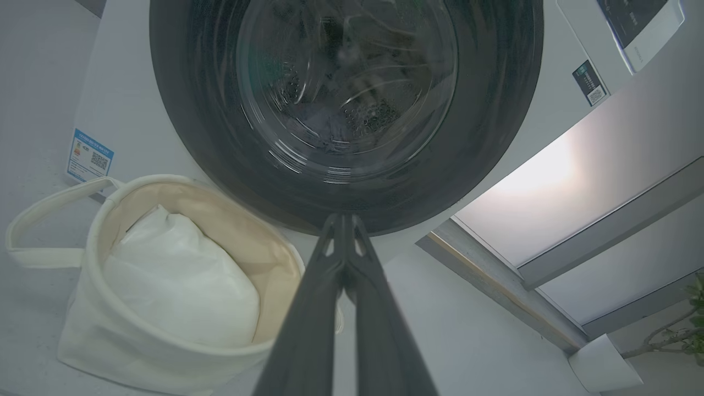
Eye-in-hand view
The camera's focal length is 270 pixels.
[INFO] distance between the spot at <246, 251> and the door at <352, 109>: 0.337 m
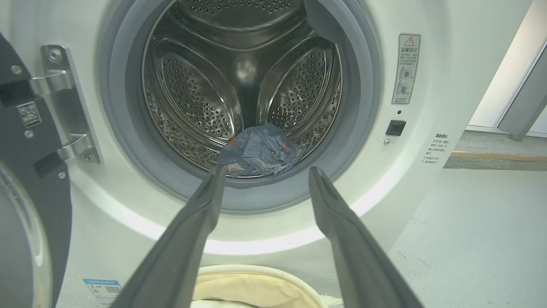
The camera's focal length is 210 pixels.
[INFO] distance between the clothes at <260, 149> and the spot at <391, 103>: 0.262 m
